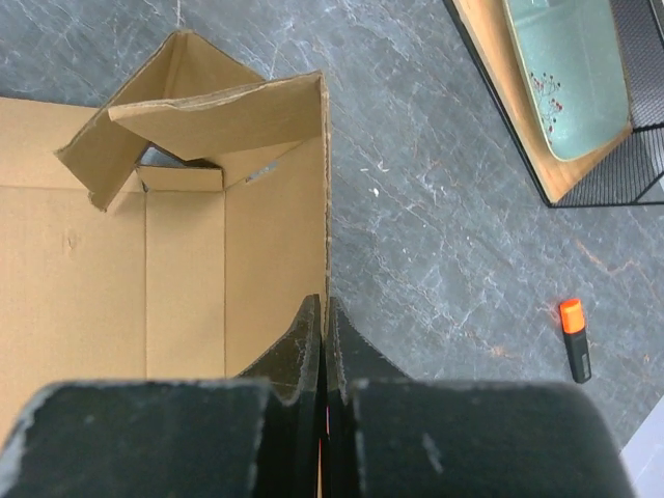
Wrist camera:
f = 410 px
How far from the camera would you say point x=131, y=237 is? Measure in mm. About 285 mm from the camera.
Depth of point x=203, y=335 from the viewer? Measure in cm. Around 30 cm.
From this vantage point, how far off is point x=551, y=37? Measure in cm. Somewhere near 41 cm.
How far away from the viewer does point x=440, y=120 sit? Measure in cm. Point x=440, y=120 sits about 40 cm away.
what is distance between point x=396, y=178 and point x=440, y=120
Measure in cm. approx 8 cm
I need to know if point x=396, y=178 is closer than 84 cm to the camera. Yep.
